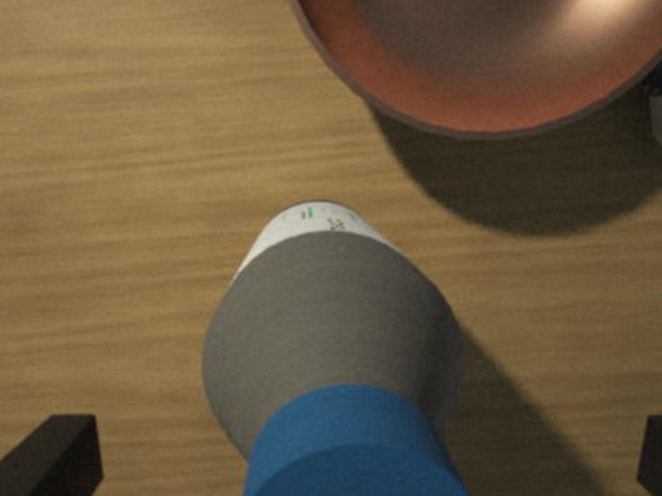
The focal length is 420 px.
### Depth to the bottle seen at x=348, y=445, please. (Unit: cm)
4.8 centimetres

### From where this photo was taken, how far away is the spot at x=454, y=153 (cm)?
19.1 centimetres

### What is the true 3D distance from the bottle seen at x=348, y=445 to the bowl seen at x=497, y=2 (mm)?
189 millimetres

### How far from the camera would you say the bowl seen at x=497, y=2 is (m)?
0.176 metres

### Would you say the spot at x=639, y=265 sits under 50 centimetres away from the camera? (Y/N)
Y

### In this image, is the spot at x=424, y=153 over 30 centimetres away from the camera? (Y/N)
N

